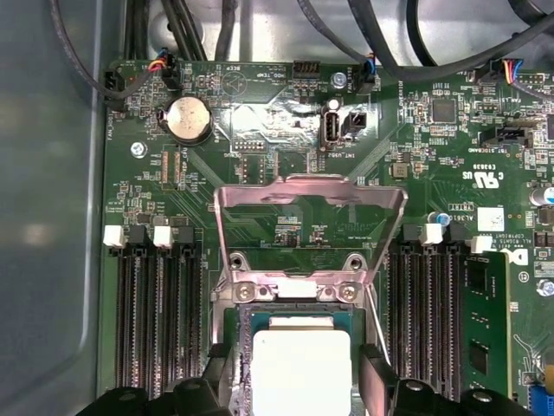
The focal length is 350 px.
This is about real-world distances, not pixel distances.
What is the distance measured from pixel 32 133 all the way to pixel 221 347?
0.109 meters

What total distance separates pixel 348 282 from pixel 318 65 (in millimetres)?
102

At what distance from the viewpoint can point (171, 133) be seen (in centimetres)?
15.8

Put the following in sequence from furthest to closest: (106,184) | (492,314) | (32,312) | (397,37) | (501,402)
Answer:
(397,37), (106,184), (492,314), (32,312), (501,402)

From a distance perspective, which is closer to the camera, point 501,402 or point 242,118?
point 501,402

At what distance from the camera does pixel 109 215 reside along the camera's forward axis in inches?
6.24

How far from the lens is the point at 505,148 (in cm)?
16.7

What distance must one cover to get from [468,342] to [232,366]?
0.104 m

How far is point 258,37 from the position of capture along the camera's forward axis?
0.180 m

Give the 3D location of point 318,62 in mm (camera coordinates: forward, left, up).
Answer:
(161, -21, 70)

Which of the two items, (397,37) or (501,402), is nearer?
(501,402)

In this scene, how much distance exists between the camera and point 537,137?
0.167 metres

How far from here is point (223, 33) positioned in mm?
179

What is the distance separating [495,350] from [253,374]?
0.325ft

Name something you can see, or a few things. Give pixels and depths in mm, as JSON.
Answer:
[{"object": "green motherboard", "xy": [299, 218], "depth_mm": 161}]

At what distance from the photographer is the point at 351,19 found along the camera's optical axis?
0.181 metres

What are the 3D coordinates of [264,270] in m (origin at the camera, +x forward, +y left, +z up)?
(0.153, 0.005, -0.026)

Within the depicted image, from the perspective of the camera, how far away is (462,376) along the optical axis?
153 millimetres
